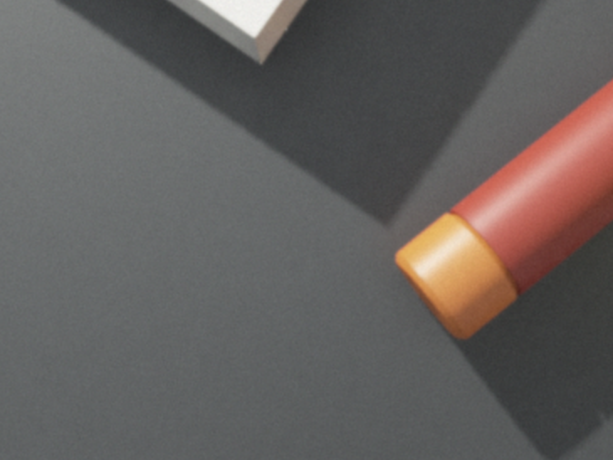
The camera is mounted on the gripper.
Checking: how far is the point at 143,333 from my camera right now? Use centimetres. 14.3 cm
Straight-line distance, the point at 39,346 to the point at 413,353? Use centimetres. 6.2 cm
Work out how far the point at 450,99 is from the camera's viewpoint. Use centimetres. 14.4 cm
Camera distance of the point at 241,284? Use centimetres. 14.3 cm
Where along the depth axis is the point at 492,227, counting from the camera? Use centimetres. 12.7 cm
So how far is the point at 450,99 from the point at 241,284? Use centimetres. 4.7 cm
